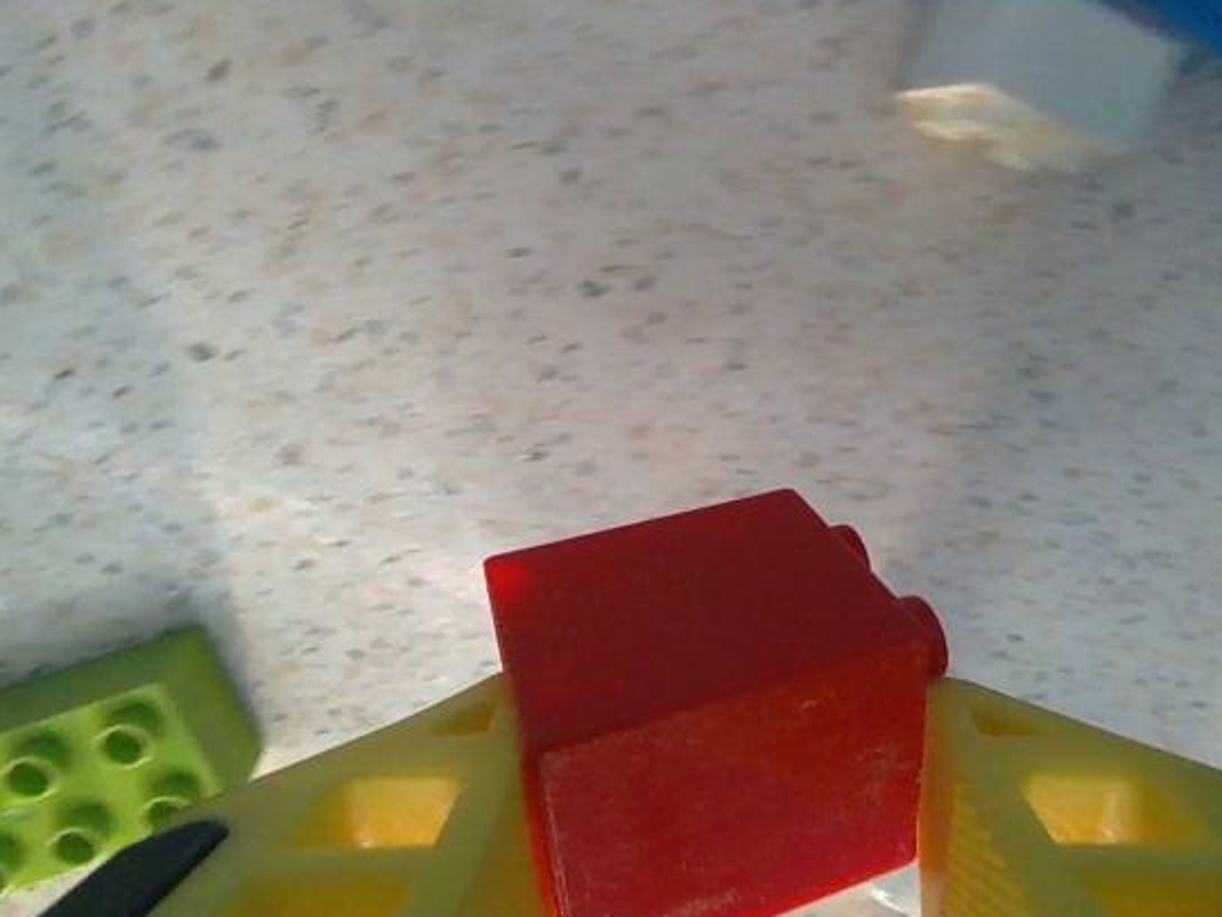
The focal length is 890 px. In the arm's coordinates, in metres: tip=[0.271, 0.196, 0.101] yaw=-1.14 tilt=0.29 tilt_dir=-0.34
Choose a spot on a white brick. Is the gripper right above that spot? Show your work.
White brick: pixel (1035, 66)
Where the gripper would land: (738, 727)
Offset right in the picture ≈ 0.061 m
Offset up in the picture ≈ 0.072 m
Picture right, in the arm's axes = (cos(yaw), sin(yaw)) = (cos(-1.14), sin(-1.14)) = (0.418, -0.909)
Picture up, in the arm's axes = (-sin(yaw), cos(yaw)) = (0.909, 0.418)
Move = offset right * picture right + offset up * picture up = 0.061 * (0.418, -0.909) + 0.072 * (0.909, 0.418) = (0.091, -0.025) m
Target = tip + move = (0.271, 0.196) + (0.091, -0.025) = (0.362, 0.171) m
Distance to move = sqrt(0.091^2 + (-0.025)^2) = 0.094 m
Lined up (within 0.02 m)? 0.094 >= 0.02, so no
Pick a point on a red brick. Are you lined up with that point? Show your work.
Red brick: pixel (702, 730)
Where the gripper would land: (738, 727)
Offset right in the picture ≈ -0.006 m
Offset up in the picture ≈ 0.009 m
Picture right, in the arm's axes = (cos(yaw), sin(yaw)) = (cos(-1.14), sin(-1.14)) = (0.418, -0.909)
Picture up, in the arm's axes = (-sin(yaw), cos(yaw)) = (0.909, 0.418)
Move = offset right * picture right + offset up * picture up = -0.006 * (0.418, -0.909) + 0.009 * (0.909, 0.418) = (0.006, 0.009) m
Target = tip + move = (0.271, 0.196) + (0.006, 0.009) = (0.277, 0.205) m
Distance to move = sqrt(0.006^2 + 0.009^2) = 0.011 m
Lined up (within 0.02 m)? 0.011 < 0.02, so yes
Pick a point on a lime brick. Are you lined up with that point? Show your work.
Lime brick: pixel (98, 752)
Where the gripper would land: (738, 727)
Offset right in the picture ≈ -0.100 m
Offset up in the picture ≈ -0.040 m
Picture right, in the arm's axes = (cos(yaw), sin(yaw)) = (cos(-1.14), sin(-1.14)) = (0.418, -0.909)
Picture up, in the arm's axes = (-sin(yaw), cos(yaw)) = (0.909, 0.418)
Move = offset right * picture right + offset up * picture up = -0.100 * (0.418, -0.909) + (-0.040) * (0.909, 0.418) = (-0.078, 0.074) m
Target = tip + move = (0.271, 0.196) + (-0.078, 0.074) = (0.193, 0.270) m
Distance to move = sqrt((-0.078)^2 + 0.074^2) = 0.108 m
Lined up (within 0.02 m)? 0.108 >= 0.02, so no
